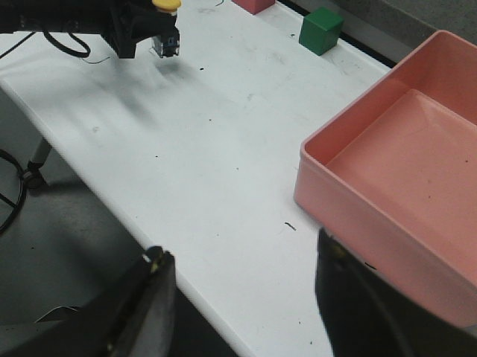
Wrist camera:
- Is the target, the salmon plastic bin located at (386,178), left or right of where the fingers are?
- right
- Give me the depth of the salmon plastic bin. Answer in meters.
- roughly 0.486 meters
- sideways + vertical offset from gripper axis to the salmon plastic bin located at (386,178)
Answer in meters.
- 0.192 meters right; 0.111 meters down
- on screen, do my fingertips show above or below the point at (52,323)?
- above
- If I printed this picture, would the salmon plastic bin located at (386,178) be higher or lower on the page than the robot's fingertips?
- higher
